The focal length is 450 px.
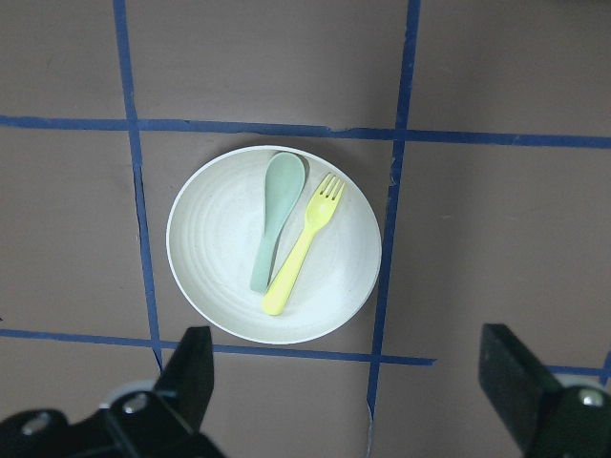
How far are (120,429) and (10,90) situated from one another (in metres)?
0.418

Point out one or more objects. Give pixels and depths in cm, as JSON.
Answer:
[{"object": "plate", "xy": [215, 248], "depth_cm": 43.4}]

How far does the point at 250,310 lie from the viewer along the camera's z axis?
1.478ft

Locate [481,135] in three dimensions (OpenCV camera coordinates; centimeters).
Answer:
(14.5, -8.0, 38.5)

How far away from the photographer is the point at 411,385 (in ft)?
1.584

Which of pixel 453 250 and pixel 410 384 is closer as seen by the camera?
pixel 453 250

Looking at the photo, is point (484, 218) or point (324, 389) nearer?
point (484, 218)

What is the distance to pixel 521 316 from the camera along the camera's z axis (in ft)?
1.460

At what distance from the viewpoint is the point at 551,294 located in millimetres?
434

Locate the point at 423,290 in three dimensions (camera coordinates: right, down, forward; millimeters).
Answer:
(109, 62, 442)

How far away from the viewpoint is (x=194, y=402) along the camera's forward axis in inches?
4.82

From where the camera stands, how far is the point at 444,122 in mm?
384

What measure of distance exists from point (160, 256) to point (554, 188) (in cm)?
37.6

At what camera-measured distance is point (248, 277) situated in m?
0.442

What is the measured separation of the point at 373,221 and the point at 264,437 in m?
0.304

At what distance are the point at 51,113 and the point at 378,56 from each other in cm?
29.5

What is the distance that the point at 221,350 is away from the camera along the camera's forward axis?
1.583 feet

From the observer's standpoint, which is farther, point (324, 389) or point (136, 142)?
point (324, 389)
